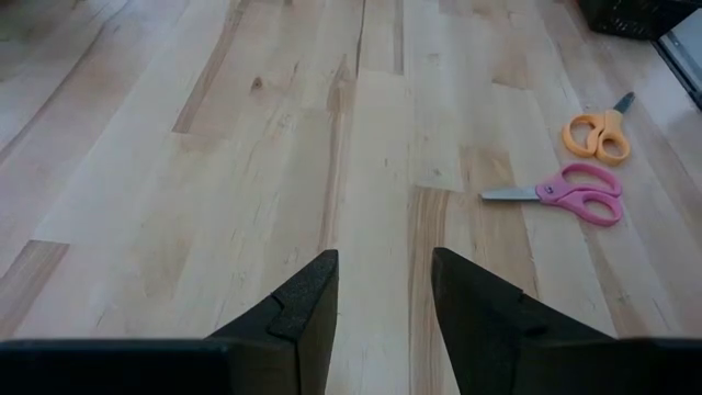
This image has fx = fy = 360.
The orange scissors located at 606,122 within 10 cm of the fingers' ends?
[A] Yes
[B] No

[B]

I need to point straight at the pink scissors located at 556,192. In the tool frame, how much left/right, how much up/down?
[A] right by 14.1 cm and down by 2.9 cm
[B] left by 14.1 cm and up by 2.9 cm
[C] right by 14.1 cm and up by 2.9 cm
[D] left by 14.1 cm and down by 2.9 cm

[A]

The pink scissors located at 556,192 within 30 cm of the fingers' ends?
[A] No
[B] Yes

[B]

